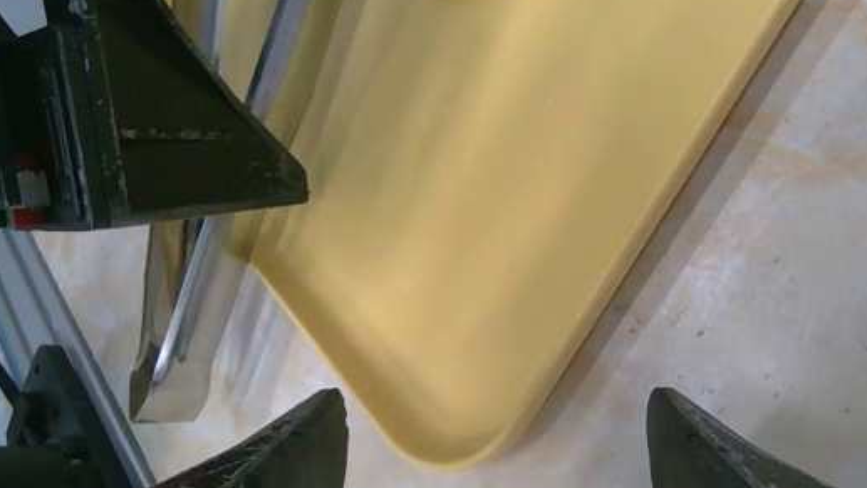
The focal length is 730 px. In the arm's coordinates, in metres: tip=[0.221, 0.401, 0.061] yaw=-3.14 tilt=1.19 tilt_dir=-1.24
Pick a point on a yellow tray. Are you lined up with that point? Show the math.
Yellow tray: pixel (508, 119)
Spot straight below the gripper: (613, 416)
Error right in the image ≈ -0.029 m
Error up in the image ≈ 0.087 m
Image right, in the arm's axes = (cos(yaw), sin(yaw)) = (cos(-3.14), sin(-3.14)) = (-1.000, -0.002)
Image up, in the arm's axes = (-sin(yaw), cos(yaw)) = (0.002, -1.000)
Move = error right · image right + error up · image up = -0.029 · (-1.000, -0.002) + 0.087 · (0.002, -1.000) = (0.029, -0.087) m
Goal = tip + move = (0.221, 0.401) + (0.029, -0.087) = (0.250, 0.314) m
Distance to move = √(0.029² + (-0.087)²) = 0.092 m
Lined up (within 0.02 m)? 0.092 ≥ 0.02, so no
